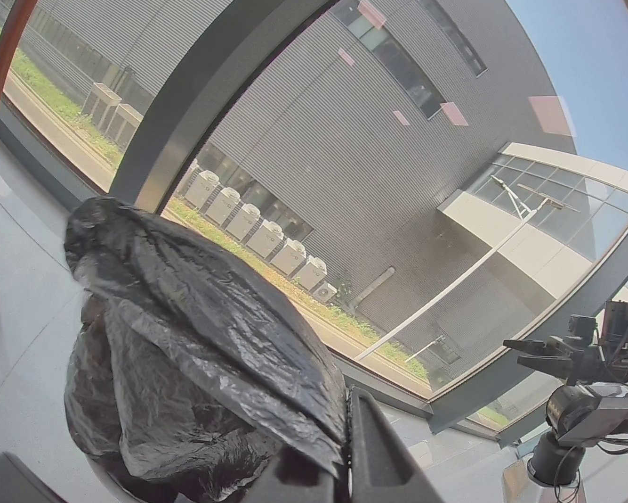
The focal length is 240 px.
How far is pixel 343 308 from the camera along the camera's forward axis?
2.531 ft

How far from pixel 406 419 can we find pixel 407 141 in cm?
109.5

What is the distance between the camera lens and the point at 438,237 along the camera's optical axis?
68.9 centimetres

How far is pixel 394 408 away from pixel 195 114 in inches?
47.11

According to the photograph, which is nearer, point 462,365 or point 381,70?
point 381,70

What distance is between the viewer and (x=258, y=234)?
64.1 cm

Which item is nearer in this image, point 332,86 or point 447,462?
point 332,86

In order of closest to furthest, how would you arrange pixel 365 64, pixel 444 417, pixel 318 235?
pixel 365 64 → pixel 318 235 → pixel 444 417

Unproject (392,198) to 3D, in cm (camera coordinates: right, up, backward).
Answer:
(20.8, 14.2, -62.6)

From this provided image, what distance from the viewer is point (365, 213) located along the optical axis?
64.0 cm

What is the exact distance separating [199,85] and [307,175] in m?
0.313

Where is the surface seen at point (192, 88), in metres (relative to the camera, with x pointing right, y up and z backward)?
(-0.196, 0.260, -0.332)

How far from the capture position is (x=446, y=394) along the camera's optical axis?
3.268 ft

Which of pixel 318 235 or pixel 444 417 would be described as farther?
pixel 444 417

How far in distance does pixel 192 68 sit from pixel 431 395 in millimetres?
1498

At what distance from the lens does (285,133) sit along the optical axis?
0.536 metres

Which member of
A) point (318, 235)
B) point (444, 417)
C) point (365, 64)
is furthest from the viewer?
point (444, 417)

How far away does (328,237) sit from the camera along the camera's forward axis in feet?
2.170

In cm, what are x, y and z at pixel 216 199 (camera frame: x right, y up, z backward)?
(-24.4, 13.1, -59.3)

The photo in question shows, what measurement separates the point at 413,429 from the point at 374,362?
39.4 cm

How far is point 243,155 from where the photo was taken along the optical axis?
55.1cm

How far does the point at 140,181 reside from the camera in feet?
1.289

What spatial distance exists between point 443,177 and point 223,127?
574mm
